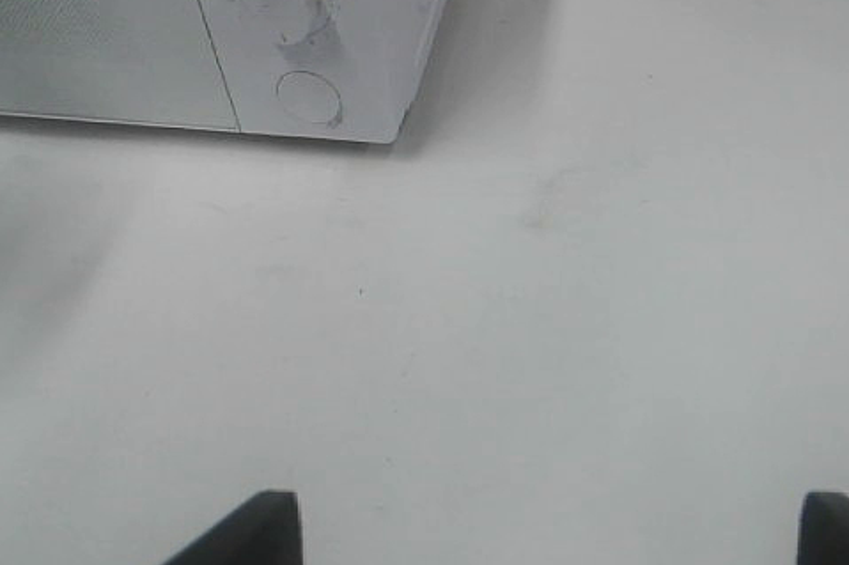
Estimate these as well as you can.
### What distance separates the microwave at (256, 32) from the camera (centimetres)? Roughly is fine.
~47 centimetres

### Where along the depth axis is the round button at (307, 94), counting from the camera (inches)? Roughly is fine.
~20 inches

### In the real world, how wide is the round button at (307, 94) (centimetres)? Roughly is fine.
~3 centimetres

